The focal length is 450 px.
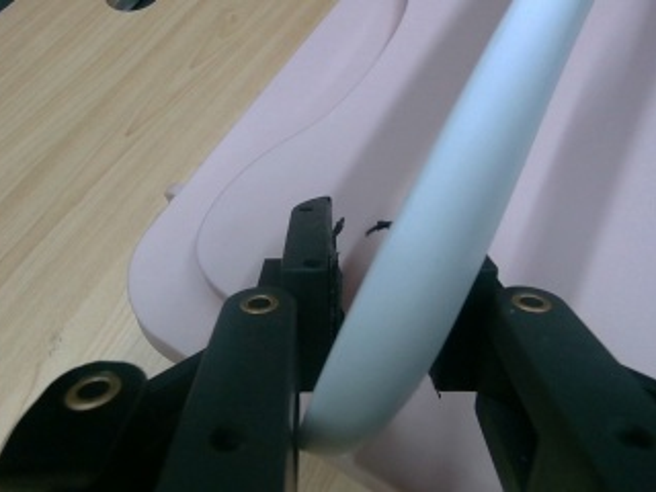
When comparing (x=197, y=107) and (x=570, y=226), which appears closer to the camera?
(x=570, y=226)

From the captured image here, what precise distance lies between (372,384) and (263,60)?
13.21 inches

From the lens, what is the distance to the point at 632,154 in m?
0.174

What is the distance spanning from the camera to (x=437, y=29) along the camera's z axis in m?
0.207

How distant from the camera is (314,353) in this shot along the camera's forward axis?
87 mm

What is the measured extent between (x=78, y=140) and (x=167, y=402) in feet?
1.056

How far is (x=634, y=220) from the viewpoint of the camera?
0.164 metres

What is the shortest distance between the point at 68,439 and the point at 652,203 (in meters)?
0.195

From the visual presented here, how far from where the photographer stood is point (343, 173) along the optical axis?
0.587ft

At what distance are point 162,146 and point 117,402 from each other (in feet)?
0.964

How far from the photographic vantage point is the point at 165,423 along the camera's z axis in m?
0.066

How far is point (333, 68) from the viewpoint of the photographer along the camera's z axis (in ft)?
0.650

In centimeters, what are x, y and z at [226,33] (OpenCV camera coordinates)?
(-8.4, -17.6, 36.9)

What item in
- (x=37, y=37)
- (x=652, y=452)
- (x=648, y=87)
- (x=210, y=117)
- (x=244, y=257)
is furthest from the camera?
(x=37, y=37)

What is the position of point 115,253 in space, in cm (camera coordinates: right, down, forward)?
(-13.7, 0.5, 29.0)

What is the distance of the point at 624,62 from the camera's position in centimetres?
18.9

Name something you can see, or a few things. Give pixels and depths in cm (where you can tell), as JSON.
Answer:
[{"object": "handle", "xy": [437, 236]}, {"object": "pink lid", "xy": [622, 185], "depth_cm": 17.0}]

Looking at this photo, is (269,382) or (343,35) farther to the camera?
(343,35)
